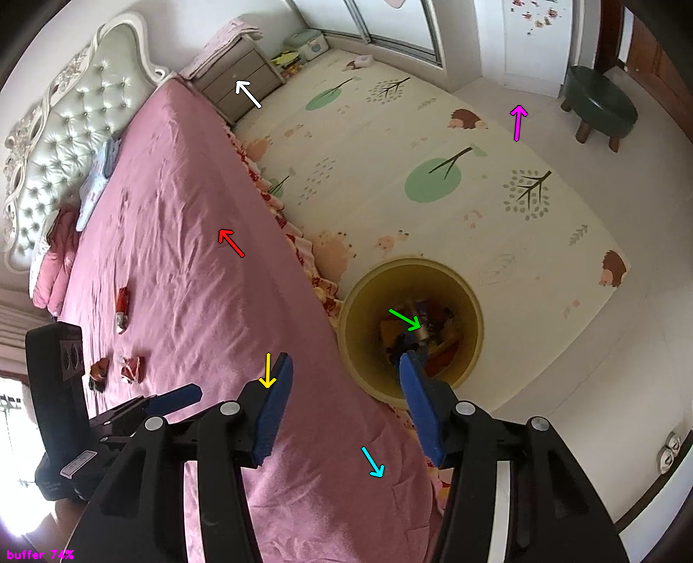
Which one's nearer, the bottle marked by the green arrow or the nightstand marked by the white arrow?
bottle
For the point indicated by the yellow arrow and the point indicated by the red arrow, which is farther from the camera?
point indicated by the red arrow
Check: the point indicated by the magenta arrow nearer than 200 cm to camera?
Yes.
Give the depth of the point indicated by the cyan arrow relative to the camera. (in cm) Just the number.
28.4
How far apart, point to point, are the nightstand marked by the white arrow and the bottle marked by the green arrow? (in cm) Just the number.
156.1
